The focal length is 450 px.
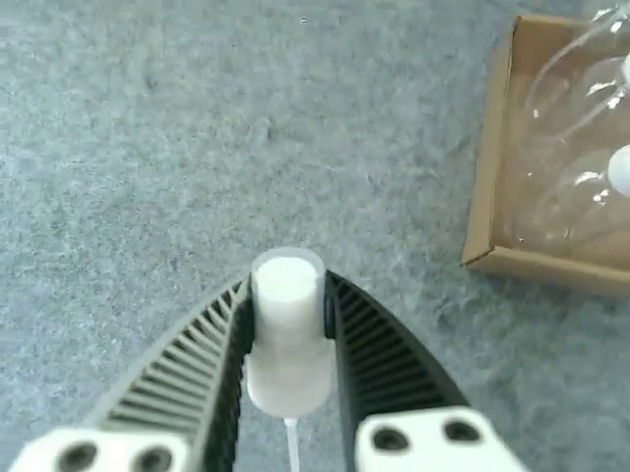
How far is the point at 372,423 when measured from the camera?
7.5 centimetres

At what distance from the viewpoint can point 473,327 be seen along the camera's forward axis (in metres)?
0.28

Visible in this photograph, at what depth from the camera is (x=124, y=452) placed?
0.228ft

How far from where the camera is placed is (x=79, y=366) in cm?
28.8

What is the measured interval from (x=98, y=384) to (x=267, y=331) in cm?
21.4

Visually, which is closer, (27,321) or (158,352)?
(158,352)

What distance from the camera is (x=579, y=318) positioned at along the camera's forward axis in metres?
0.27

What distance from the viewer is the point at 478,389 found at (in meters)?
0.27

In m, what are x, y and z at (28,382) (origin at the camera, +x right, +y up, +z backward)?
(-0.178, -0.095, -0.286)

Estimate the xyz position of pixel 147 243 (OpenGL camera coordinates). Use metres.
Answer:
(-0.106, -0.007, -0.298)

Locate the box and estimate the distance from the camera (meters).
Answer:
(489, 177), 0.266 meters

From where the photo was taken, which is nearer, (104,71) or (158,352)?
(158,352)

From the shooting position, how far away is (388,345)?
3.95 inches

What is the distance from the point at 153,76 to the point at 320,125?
0.395ft

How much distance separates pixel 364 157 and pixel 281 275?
0.650 ft

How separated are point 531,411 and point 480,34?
256mm

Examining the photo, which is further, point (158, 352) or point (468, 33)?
point (468, 33)

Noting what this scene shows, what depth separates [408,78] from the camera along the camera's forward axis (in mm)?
317
